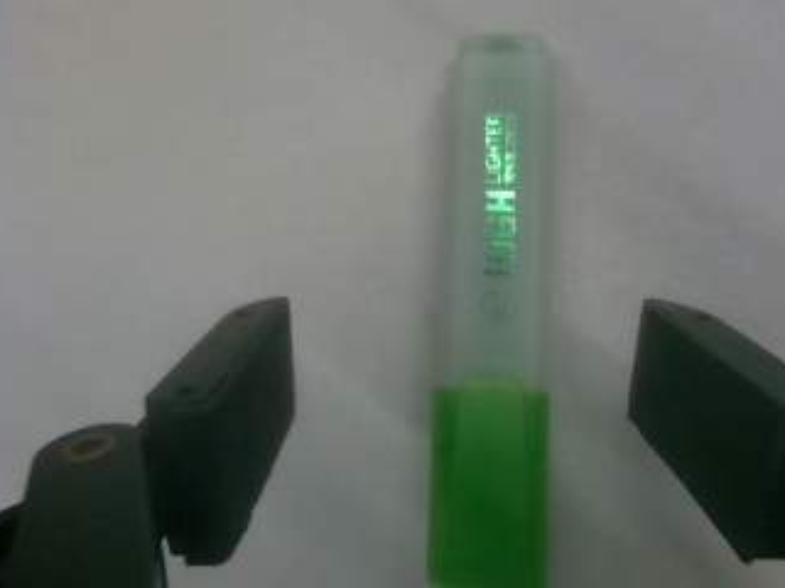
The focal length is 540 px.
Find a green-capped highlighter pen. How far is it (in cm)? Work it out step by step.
Pixel: (489, 508)
Edges: (449, 310), (542, 312)
Size in pixels = sqrt((542 - 449)**2 + (312 - 310)**2) = 93 px
Actual size ~ 1.9 cm
Depth = focal length * actual size / size in pixels = 540 * 1.9 / 93 = 11.0 cm
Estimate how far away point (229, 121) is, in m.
0.14
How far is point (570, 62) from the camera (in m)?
0.14
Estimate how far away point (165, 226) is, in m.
0.14
